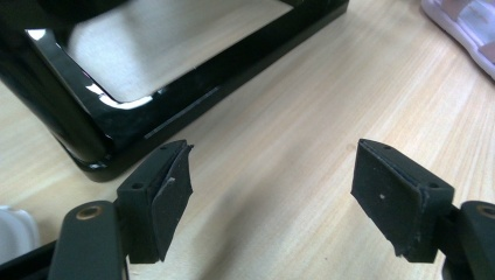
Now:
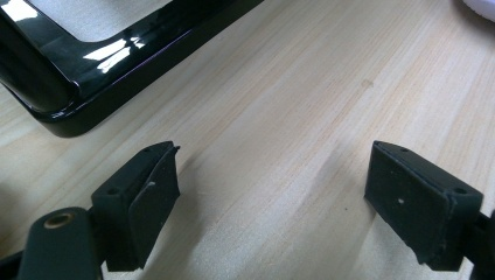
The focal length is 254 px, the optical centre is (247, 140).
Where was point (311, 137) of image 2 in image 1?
[301, 193]
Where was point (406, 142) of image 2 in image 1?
hidden
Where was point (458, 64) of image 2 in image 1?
[429, 134]
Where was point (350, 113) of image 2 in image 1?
[335, 174]
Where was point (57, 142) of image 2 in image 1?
[92, 186]
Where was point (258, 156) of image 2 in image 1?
[256, 208]
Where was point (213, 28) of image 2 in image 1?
[224, 92]
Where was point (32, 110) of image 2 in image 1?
[75, 159]
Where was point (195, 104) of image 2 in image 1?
[206, 158]
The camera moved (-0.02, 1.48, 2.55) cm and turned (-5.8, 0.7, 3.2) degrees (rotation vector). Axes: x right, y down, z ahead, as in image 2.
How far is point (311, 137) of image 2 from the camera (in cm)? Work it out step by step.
In image 1: (301, 193)
Lens distortion: small
Corrected for the turn = (301, 193) rotated by (5.8, -0.7, -3.2) degrees = (299, 164)
Shift in y = 164 − 137 = 27 px
Pixels from centre = 164 − 140 = 24 px
Depth = (focal length × move down − pixels from centre × move ahead) ÷ shift = (254 × 1.48 − 24 × 2.55) ÷ 27 = (375.92 − 61.2) ÷ 27 = 314.72 ÷ 27 = 11.7 cm
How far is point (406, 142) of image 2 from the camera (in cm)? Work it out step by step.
In image 1: hidden, so can't triangulate
Depth by eye ≈ 11.5 cm
